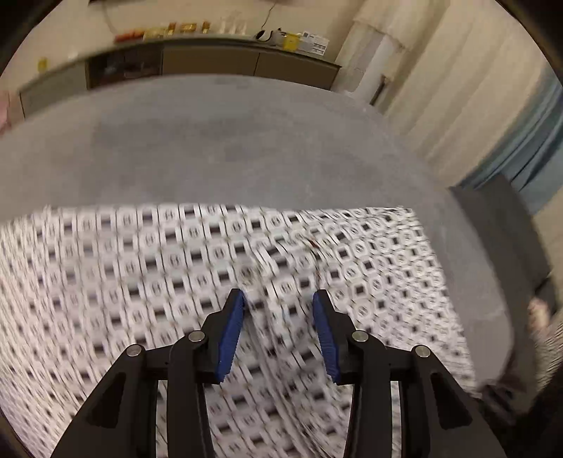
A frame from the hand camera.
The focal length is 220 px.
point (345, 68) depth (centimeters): 131.4
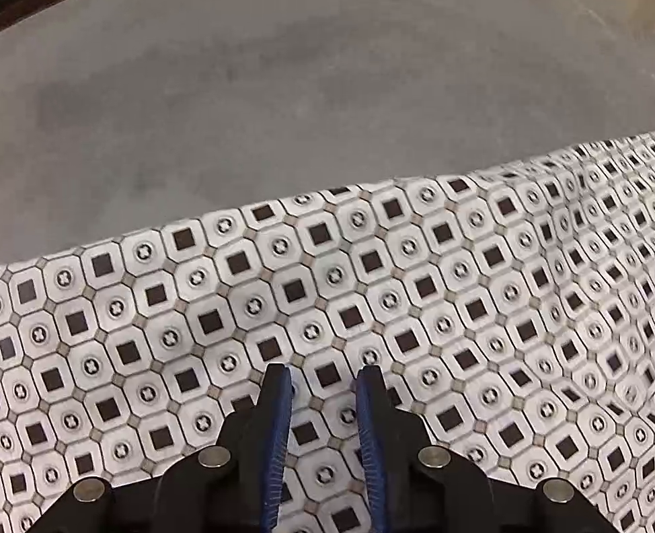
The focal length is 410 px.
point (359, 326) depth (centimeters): 12.6
